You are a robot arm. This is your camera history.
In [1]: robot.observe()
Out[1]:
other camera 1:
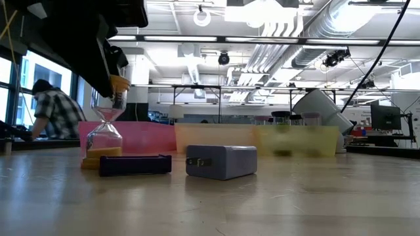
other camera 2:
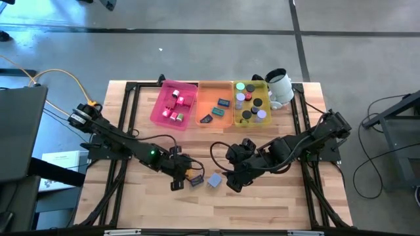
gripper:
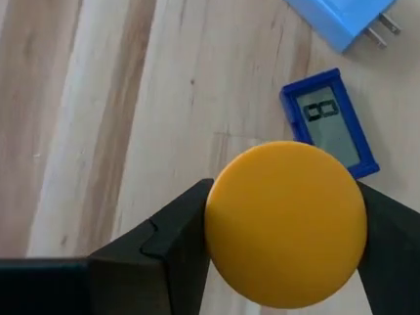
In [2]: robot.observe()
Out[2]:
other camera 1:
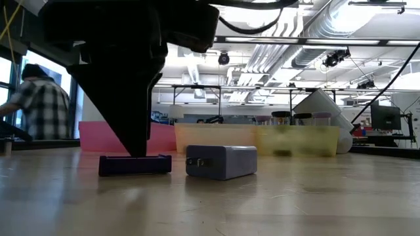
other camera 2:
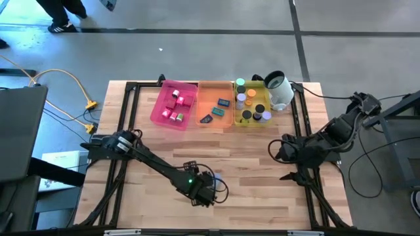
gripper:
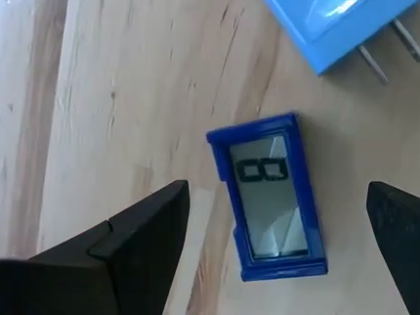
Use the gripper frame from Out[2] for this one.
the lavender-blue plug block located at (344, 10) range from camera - 9.4 centimeters.
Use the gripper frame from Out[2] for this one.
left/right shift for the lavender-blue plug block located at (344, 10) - Right by 1.9 centimeters.
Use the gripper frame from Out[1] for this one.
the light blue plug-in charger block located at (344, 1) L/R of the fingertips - Right.
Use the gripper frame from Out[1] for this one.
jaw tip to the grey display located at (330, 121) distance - 8.4 centimeters.
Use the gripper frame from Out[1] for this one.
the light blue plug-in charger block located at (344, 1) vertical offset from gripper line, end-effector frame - Up by 7.0 centimeters.
